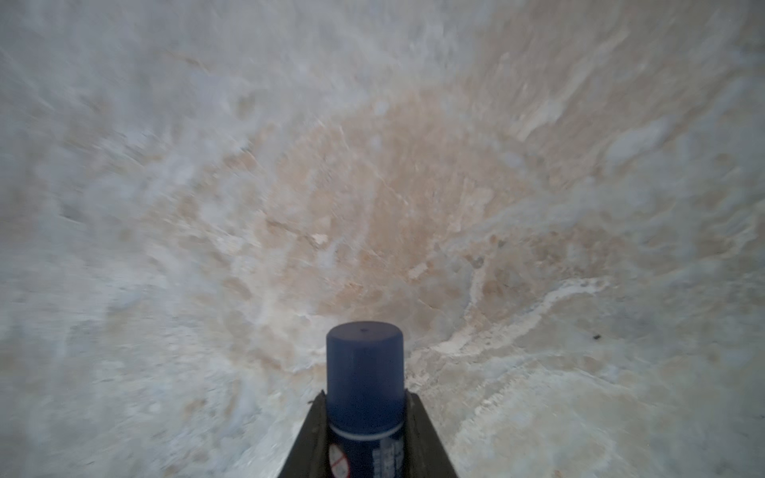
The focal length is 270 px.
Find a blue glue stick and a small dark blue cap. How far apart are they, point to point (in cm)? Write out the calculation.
Blue glue stick: at (357, 359), depth: about 7.1 cm
Small dark blue cap: at (352, 415), depth: about 7.0 cm
Offset in the image plane: about 1.3 cm
Depth offset = 7.1 - 7.0 = 0.1 cm
Straight-line distance = sqrt(offset in the image plane^2 + depth offset^2) = sqrt(1.3^2 + 0.1^2) = 1.3 cm
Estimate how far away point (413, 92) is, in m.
0.14
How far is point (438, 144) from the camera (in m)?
0.14
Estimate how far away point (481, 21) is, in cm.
14.5
